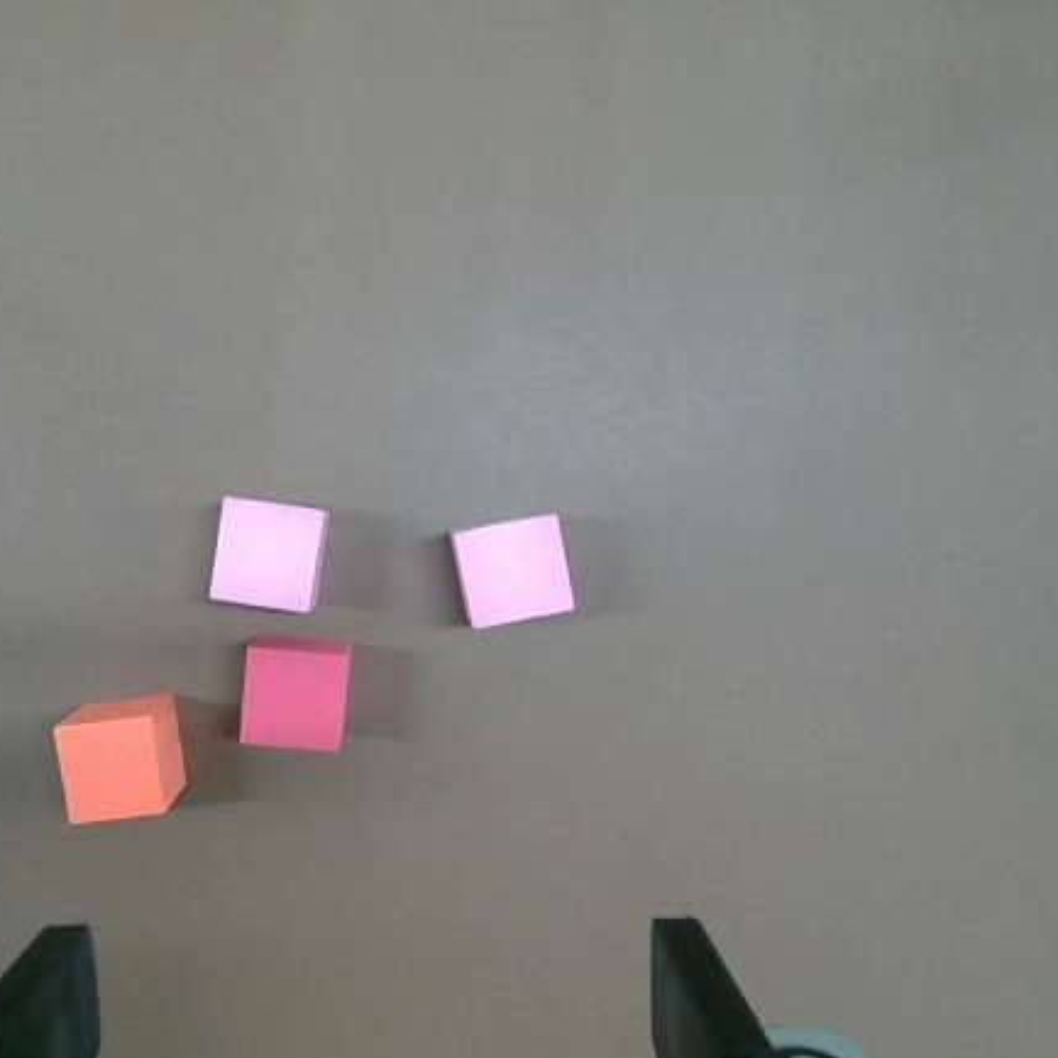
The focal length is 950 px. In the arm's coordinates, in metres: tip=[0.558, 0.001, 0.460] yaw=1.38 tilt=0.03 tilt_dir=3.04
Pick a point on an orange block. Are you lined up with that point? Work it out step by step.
Orange block: pixel (123, 761)
Going straight down, the gripper lands at: (417, 620)
Error right in the image ≈ -0.177 m
Error up in the image ≈ -0.075 m
Image right, in the arm's axes = (cos(yaw), sin(yaw)) = (cos(1.38), sin(1.38)) = (0.190, 0.982)
Image up, in the arm's axes = (-sin(yaw), cos(yaw)) = (-0.982, 0.190)
Move = error right * image right + error up * image up = -0.177 * (0.190, 0.982) + (-0.075) * (-0.982, 0.190) = (0.040, -0.188) m
Goal = tip + move = (0.558, 0.001) + (0.040, -0.188) = (0.598, -0.187) m
Distance to move = sqrt(0.040^2 + (-0.188)^2) = 0.192 m
Lined up (within 0.02 m)? 0.192 >= 0.02, so no
